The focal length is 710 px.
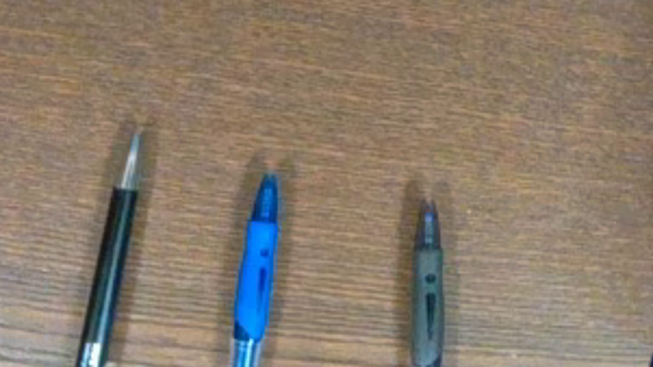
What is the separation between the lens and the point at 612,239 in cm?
25.8

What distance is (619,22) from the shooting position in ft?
0.837

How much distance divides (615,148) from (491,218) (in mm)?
52

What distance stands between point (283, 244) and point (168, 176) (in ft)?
0.158

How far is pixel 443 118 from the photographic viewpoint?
0.841 ft

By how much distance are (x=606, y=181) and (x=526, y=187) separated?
2.9 centimetres

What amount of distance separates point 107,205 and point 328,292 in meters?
0.086

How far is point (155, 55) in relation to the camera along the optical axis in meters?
0.255

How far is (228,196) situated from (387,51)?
0.078 meters

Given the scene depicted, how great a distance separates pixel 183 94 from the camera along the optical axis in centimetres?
25.6

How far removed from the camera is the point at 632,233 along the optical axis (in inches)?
10.16

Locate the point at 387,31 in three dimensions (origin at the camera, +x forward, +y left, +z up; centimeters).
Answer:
(25.5, -2.2, 5.6)

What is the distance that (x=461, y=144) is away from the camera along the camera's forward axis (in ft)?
0.842

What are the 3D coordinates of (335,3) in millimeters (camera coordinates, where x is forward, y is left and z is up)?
(255, -3, 66)

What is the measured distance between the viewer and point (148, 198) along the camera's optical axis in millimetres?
257

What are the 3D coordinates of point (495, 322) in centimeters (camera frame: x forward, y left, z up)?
(25.9, -6.1, -4.9)

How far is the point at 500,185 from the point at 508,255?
25 mm

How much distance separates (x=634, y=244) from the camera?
25.8cm
